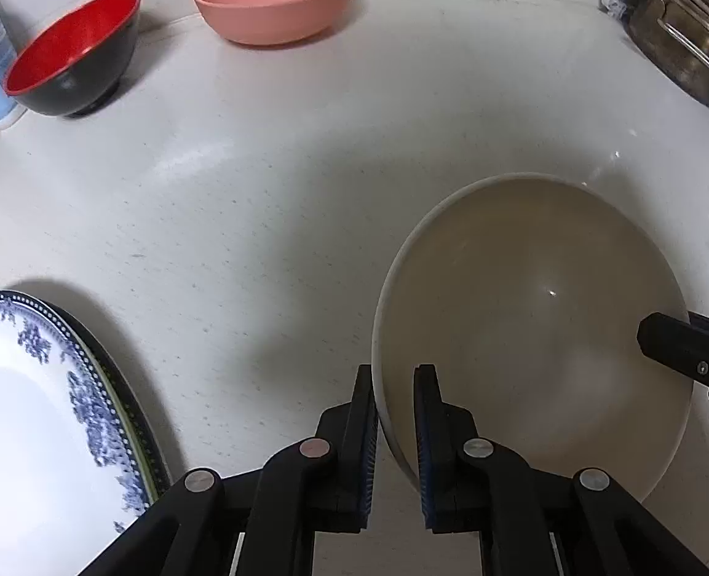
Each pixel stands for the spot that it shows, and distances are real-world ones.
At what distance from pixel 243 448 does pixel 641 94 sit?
0.449 meters

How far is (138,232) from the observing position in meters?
0.183

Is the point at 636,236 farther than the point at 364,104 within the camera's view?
No

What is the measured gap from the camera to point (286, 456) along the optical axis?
0.075m

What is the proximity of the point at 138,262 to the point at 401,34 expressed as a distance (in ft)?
0.851

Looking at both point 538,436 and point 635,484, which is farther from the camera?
point 538,436

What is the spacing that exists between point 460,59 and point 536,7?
20.6 centimetres

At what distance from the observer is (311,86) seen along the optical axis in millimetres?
227

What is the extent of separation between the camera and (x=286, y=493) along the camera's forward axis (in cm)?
6.4

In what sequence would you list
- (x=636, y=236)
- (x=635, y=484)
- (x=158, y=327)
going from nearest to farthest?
(x=635, y=484) → (x=636, y=236) → (x=158, y=327)

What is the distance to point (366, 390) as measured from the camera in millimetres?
102

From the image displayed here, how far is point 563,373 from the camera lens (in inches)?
5.89

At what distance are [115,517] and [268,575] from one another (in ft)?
0.387

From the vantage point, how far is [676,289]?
11.1 centimetres

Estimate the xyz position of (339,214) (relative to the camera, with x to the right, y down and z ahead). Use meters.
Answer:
(-0.008, -0.038, 0.191)

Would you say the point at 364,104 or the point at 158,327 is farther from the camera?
the point at 364,104

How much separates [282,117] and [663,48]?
18.38 inches

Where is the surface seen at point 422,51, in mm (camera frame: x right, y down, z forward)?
(49, -185, 250)

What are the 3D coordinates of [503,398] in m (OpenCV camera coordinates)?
(0.063, 0.048, 0.149)

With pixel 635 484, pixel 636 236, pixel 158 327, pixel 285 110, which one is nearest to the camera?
pixel 635 484

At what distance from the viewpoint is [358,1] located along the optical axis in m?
0.278

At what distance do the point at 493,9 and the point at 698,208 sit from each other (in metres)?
0.282

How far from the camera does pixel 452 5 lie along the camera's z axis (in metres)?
0.289
